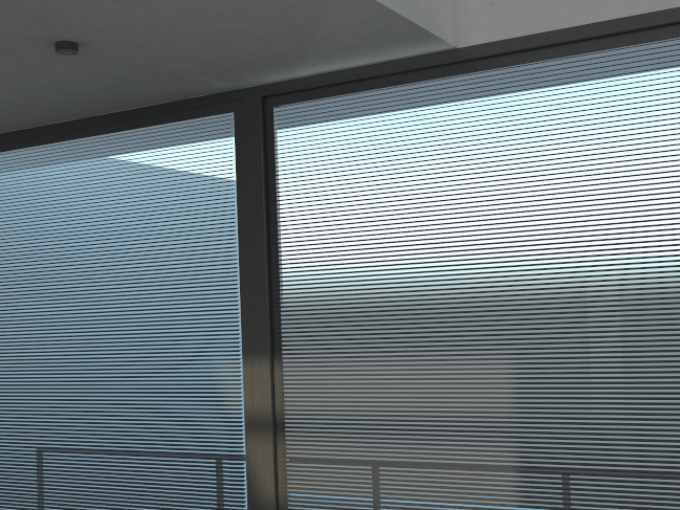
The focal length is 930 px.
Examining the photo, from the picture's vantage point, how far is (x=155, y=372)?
439 centimetres

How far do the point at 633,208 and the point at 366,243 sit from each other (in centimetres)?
111

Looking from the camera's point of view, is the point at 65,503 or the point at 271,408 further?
the point at 65,503

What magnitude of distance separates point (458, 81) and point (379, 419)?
4.56 feet

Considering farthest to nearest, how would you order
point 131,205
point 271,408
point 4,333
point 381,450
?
point 4,333
point 131,205
point 271,408
point 381,450

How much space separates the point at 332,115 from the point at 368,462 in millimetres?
1452

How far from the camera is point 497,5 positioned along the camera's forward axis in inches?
140

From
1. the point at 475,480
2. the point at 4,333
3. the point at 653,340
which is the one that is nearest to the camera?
the point at 653,340

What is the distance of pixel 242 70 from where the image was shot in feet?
12.8

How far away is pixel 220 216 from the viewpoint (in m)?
4.24

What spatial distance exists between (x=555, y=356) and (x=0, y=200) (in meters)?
3.07

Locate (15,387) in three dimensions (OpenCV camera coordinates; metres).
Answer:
(-1.67, 0.69, 4.88)

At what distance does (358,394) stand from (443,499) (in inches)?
21.8

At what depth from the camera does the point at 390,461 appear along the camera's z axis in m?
3.73

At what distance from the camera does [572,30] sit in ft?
11.2

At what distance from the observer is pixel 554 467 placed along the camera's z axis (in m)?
3.37

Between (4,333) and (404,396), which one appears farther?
(4,333)

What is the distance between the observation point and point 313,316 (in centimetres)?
397

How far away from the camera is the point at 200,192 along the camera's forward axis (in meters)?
4.30

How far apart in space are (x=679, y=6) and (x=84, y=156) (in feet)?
9.46

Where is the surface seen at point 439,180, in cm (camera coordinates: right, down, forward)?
(40, -30, 369)

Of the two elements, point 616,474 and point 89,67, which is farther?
point 89,67

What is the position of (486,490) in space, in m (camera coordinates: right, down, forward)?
(0.56, 0.90, 3.50)
